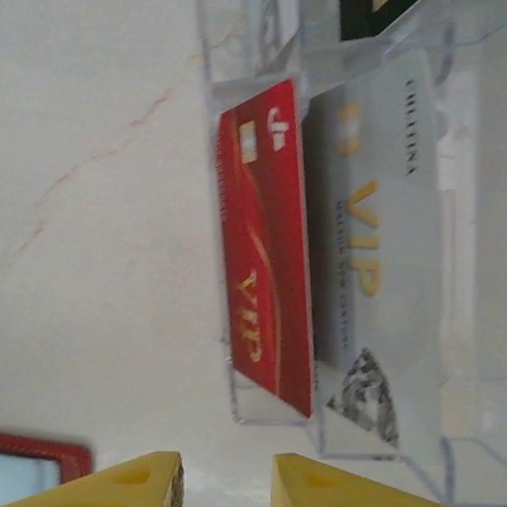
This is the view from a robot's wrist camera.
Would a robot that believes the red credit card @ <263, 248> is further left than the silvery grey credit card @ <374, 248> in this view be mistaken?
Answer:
no
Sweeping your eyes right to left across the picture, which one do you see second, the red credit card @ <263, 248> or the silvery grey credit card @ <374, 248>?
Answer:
the red credit card
